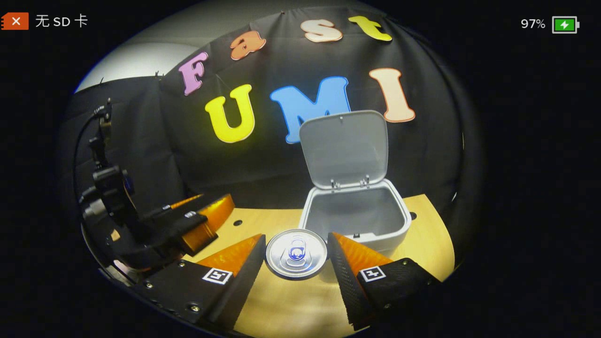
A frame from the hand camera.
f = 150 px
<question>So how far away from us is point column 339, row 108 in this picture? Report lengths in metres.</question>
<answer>0.549 metres.</answer>
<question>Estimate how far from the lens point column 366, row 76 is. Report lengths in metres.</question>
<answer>0.462 metres.</answer>
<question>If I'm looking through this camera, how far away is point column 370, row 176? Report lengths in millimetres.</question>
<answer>329 millimetres.</answer>
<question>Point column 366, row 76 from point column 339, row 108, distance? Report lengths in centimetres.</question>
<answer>21.8 centimetres.</answer>
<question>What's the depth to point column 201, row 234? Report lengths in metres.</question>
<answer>0.124 metres.</answer>
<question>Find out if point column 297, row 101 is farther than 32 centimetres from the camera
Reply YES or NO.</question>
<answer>YES.</answer>
